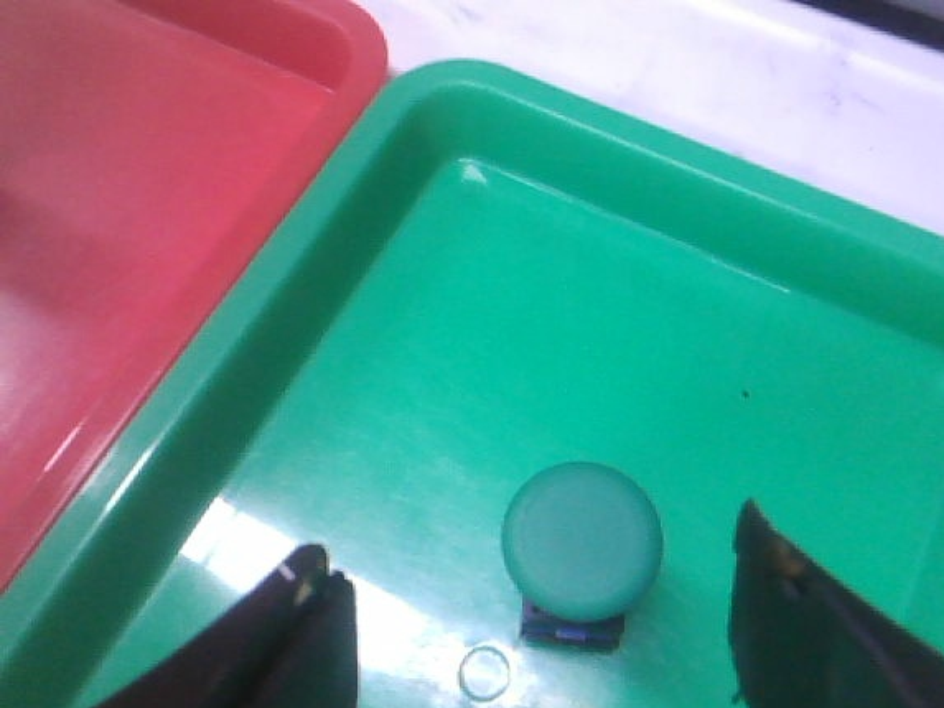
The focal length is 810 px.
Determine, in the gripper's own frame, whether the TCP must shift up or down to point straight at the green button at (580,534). Go down.
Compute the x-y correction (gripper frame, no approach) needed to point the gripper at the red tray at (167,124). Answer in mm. It's 149 mm to the left and 50 mm up in the gripper's frame.
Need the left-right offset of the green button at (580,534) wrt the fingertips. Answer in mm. Around 10 mm to the right.
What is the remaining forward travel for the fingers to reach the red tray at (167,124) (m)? 0.248 m forward.
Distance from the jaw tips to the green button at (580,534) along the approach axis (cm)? Estimated 6.6 cm.
